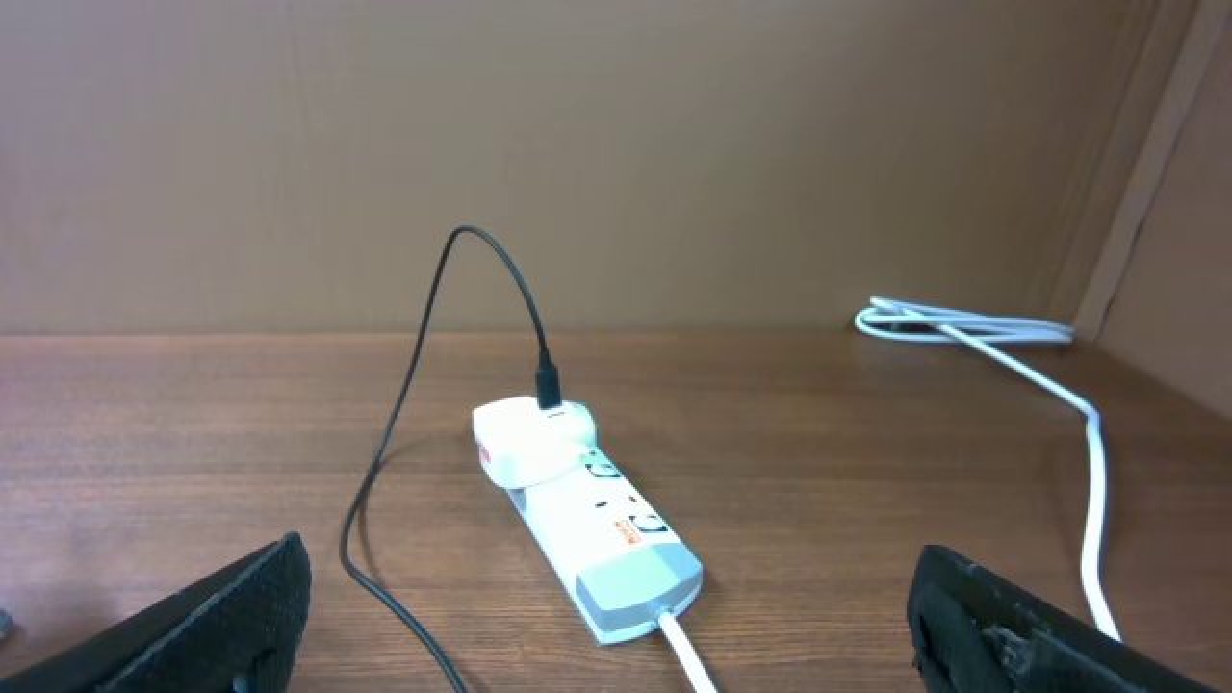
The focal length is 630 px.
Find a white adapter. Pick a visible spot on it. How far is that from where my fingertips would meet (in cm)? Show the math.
Where the fingertips would meet: at (608, 573), depth ≈ 9.5 cm
White adapter: at (626, 566), depth ≈ 31.8 cm
Forward = object depth - fingertip depth = 31.8 - 9.5 = 22.3 cm
Right of the fingertips ≈ 0.9 cm
Down from the fingertips ≈ 7.9 cm
Total distance = sqrt(forward^2 + right^2 + down^2) = sqrt(22.3^2 + 0.9^2 + 7.9^2) = 23.7 cm
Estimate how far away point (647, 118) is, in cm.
57.4
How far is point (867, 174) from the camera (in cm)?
61.0
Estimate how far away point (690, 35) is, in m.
0.546
